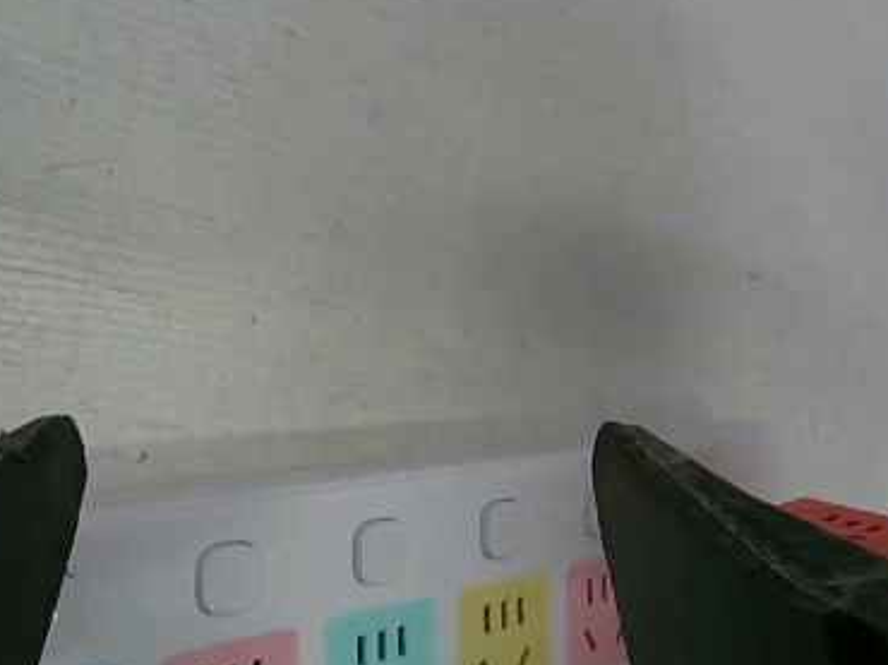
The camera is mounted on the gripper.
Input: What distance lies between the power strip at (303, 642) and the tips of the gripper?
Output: Approximately 3.5 inches.
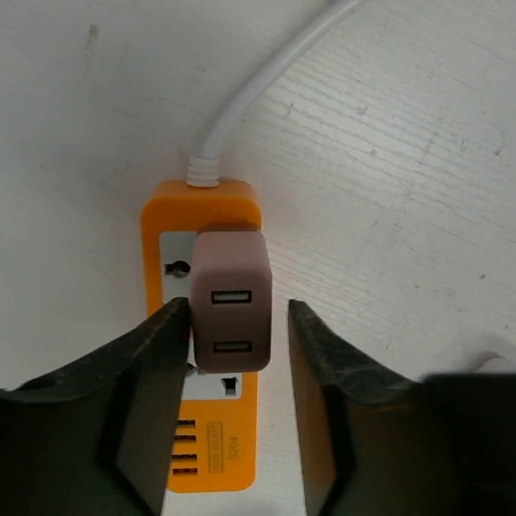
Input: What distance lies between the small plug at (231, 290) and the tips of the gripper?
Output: Approximately 0.6 inches.
